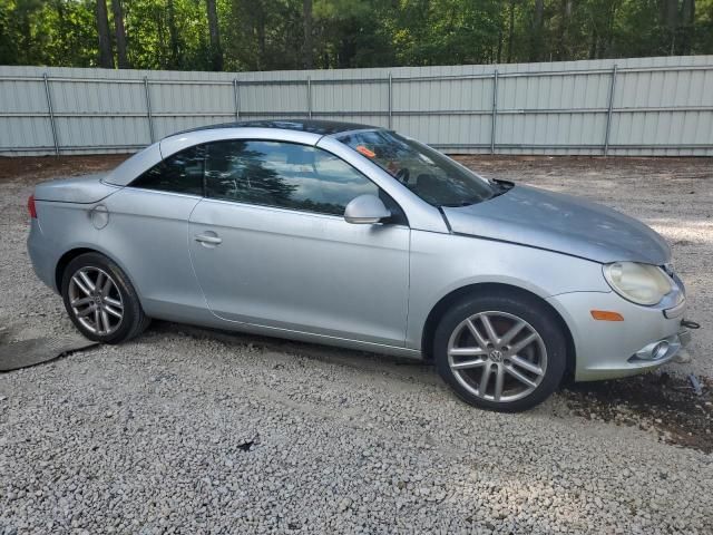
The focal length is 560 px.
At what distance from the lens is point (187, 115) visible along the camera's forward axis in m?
18.5

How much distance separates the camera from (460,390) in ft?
10.6

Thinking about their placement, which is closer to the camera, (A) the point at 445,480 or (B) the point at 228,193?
(A) the point at 445,480

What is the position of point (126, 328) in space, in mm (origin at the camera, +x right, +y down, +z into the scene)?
(-1656, 437, 4066)

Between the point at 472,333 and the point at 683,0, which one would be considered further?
the point at 683,0

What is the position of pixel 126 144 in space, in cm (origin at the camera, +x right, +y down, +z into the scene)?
(-731, -391, 1795)

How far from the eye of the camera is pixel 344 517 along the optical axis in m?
2.39

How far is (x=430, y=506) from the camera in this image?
2.46 metres

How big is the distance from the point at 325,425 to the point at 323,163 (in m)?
1.55

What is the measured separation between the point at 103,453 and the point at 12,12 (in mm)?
30051

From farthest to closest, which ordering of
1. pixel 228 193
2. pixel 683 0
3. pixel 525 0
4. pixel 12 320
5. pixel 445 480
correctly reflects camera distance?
pixel 525 0, pixel 683 0, pixel 12 320, pixel 228 193, pixel 445 480

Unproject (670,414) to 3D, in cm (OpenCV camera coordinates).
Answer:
(176, 82, 316)

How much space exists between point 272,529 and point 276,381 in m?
1.33

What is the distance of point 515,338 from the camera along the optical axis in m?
3.05

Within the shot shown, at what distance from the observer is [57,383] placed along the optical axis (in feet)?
11.8

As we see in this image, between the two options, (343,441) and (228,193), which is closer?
(343,441)

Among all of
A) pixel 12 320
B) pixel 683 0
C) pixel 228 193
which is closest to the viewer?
pixel 228 193

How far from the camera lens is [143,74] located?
17766 millimetres

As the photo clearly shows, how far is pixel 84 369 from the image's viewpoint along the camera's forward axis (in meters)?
3.79

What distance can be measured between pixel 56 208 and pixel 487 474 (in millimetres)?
3473

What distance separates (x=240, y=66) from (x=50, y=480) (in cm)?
3120

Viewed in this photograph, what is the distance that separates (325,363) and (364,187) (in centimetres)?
126

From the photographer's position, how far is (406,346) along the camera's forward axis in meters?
3.31
